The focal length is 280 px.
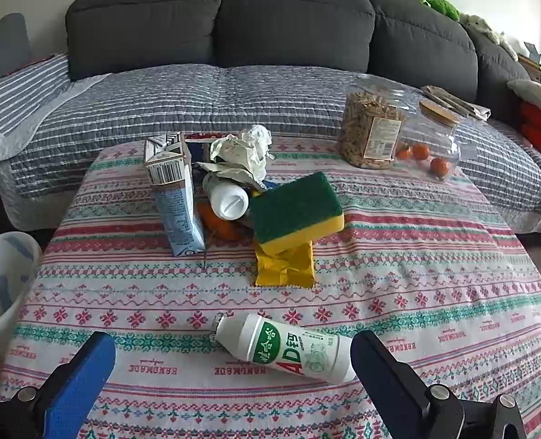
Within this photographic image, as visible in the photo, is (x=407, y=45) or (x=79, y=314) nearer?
(x=79, y=314)

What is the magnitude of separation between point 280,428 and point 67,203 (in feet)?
2.09

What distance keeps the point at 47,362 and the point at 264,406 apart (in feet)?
0.64

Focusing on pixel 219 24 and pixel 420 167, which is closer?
pixel 420 167

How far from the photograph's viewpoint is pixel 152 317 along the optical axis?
0.741 feet

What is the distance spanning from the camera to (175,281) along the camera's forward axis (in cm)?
25.9

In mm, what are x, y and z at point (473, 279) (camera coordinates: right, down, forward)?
(264, 66, 288)

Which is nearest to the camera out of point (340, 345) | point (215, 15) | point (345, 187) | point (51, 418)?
point (51, 418)

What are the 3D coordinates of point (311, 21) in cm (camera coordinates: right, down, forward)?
(16.3, -68.9, 79.4)

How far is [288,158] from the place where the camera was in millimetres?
456

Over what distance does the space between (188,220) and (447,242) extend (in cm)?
33.4

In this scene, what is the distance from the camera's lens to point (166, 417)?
0.16 metres

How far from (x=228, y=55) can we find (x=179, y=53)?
6.58 inches

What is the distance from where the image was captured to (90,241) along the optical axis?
0.938 ft

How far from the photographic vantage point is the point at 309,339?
189 millimetres

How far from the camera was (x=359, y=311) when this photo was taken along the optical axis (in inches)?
9.90

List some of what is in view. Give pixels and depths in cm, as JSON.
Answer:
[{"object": "yellow wrapper", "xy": [284, 268], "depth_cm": 26.8}, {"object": "green-yellow sponge", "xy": [295, 211], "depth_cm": 26.9}, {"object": "grey sofa", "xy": [256, 87], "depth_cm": 62.8}, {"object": "white AD milk bottle", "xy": [286, 349], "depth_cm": 18.4}, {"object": "blue carton", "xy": [174, 197], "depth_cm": 22.7}, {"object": "patterned tablecloth", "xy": [279, 435], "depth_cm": 16.0}]

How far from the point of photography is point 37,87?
57.1 centimetres
